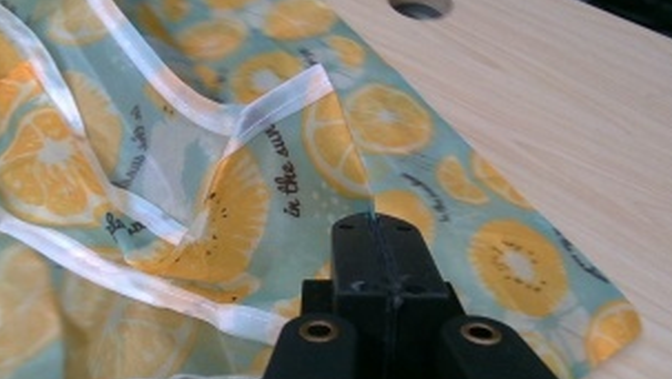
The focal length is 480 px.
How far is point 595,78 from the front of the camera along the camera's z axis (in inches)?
12.50

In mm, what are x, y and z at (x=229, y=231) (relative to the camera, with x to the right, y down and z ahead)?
(-46, 18, 205)

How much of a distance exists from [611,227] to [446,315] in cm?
21.4

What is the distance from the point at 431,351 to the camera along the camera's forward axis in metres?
0.074

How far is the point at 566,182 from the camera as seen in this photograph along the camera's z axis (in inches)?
10.50

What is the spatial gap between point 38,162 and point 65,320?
0.089m

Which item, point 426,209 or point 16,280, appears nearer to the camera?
point 16,280

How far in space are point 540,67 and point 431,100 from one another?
82 mm

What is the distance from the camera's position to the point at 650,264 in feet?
0.782

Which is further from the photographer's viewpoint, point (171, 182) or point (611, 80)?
point (611, 80)

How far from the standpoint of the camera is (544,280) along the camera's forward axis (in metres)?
0.229

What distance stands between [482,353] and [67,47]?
300 mm

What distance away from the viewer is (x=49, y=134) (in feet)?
0.830

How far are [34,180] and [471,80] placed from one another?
25.3 centimetres

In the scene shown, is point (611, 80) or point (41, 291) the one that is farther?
point (611, 80)

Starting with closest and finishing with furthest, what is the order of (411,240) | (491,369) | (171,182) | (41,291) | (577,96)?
(491,369), (411,240), (41,291), (171,182), (577,96)

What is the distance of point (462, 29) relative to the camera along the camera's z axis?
1.123ft

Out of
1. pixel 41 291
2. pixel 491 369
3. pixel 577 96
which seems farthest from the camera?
pixel 577 96

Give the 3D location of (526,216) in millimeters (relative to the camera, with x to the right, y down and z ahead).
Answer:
(98, 14, 251)

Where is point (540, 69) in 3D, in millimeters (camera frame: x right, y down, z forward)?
(132, -77, 320)

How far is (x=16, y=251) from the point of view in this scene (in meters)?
0.207

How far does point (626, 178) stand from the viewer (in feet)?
0.887
